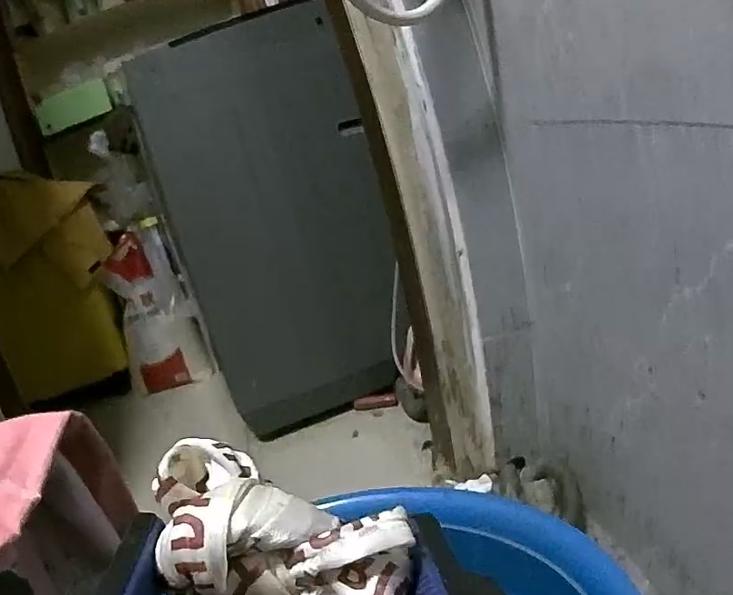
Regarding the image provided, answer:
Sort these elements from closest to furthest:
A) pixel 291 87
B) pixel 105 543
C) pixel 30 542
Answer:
pixel 30 542 < pixel 105 543 < pixel 291 87

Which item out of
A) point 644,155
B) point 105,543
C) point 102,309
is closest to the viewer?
point 105,543

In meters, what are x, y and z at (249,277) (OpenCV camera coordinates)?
(-0.227, -0.040, 1.080)

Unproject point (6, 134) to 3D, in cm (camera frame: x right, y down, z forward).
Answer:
(-118.4, -60.9, 156.3)

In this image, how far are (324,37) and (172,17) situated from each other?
1.011m

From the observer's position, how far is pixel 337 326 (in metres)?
1.168

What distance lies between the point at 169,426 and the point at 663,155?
1.305 meters

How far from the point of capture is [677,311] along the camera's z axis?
51.1 centimetres

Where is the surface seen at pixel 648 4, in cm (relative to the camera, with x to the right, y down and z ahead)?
(26.0, -26.9, 40.4)

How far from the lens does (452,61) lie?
2.335 feet

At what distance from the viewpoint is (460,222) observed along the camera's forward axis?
774mm

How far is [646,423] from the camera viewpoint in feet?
1.965

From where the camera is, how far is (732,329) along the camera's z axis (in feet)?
1.427

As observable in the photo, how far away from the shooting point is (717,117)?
385mm

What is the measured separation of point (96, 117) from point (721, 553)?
187.6cm

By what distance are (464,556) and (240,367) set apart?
0.897 m

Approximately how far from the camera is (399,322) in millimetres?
1184

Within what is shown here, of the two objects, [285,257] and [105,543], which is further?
[285,257]

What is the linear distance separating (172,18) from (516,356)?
1.652 m

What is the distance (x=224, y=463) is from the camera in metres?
0.106

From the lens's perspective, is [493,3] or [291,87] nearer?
[493,3]

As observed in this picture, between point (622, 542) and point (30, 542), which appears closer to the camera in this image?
point (30, 542)

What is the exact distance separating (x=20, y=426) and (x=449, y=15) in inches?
27.56
